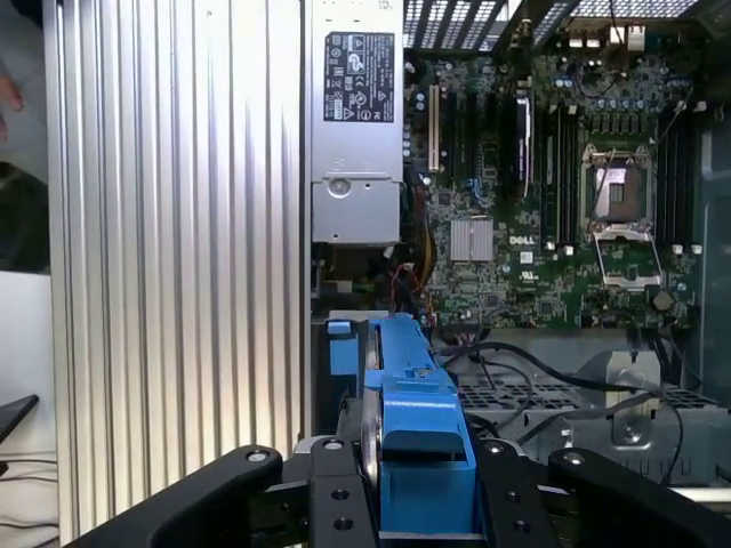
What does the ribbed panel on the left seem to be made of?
It seems to be made of silvery metal.

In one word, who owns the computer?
Unknown

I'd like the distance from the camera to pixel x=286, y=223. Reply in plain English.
Pixel x=286, y=223 lies at roughly 513 millimeters from the camera.

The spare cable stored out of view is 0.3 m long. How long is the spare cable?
0.3 m

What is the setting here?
It is the inside of an open computer case, next to a ribbed metal surface.

